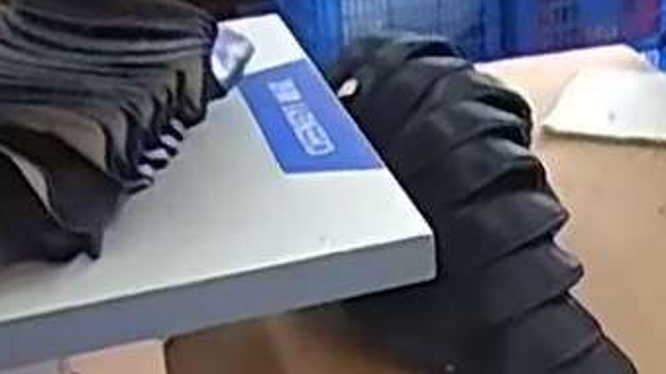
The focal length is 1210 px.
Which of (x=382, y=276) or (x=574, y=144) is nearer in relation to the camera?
(x=382, y=276)

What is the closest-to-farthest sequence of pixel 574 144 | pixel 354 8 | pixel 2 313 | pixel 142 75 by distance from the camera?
pixel 2 313
pixel 142 75
pixel 574 144
pixel 354 8

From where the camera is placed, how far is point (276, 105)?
43.10 inches

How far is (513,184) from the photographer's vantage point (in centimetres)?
92.1

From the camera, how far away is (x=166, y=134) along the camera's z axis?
0.91 metres

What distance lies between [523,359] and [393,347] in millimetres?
111

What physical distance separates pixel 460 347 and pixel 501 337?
4.2cm

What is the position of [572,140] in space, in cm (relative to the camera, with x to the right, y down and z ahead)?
(27.5, -5.3, 136.8)

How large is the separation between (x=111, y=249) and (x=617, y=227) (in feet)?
1.90

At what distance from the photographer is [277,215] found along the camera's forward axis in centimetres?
87.0

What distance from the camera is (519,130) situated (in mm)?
946

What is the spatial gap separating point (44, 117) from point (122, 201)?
78mm

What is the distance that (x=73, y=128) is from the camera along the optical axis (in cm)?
85.4

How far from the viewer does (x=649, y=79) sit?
1.46 meters

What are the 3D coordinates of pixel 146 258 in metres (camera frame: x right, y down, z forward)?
(-0.123, 0.048, 0.820)

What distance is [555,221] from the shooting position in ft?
3.03

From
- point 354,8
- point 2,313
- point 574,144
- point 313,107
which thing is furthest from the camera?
point 354,8

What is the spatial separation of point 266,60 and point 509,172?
31.1 centimetres

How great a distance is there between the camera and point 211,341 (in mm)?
963

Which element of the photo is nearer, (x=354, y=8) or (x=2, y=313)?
(x=2, y=313)

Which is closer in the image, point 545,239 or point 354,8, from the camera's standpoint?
point 545,239

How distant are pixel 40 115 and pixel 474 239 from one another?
1.051 feet

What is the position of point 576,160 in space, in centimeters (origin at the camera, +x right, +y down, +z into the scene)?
(27.3, -3.0, 133.4)
